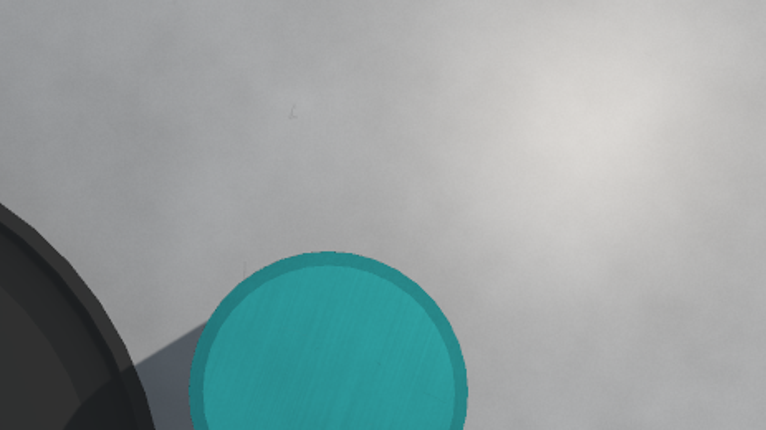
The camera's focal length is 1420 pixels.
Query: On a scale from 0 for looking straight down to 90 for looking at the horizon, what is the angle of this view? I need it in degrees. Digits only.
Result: 7
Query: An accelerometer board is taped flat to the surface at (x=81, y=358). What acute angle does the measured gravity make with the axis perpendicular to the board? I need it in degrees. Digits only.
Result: 24
